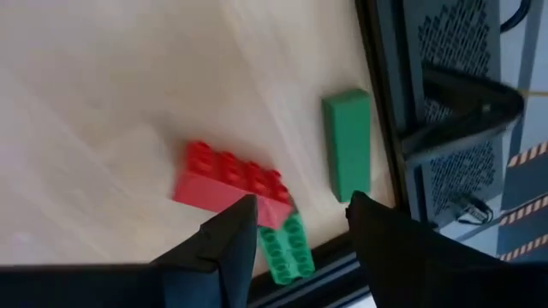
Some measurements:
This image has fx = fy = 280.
Looking at the image, does the red block at column 228, row 179 sit to the right of the end effector? Return JSON.
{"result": false}
left or right of the jaws: the smooth green bar
Return JSON.
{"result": "right"}
Give the along-axis distance from the fingertip plane to the smooth green bar. Answer in cm. Return JSON.
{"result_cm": 6.2}
from the fingertips, is the small green studded block at column 287, row 246 under 7 cm away
Return JSON.
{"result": false}
What forward advance puts the fingertips level with the red block at column 228, row 179, in cm? Return JSON.
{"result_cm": 3.2}
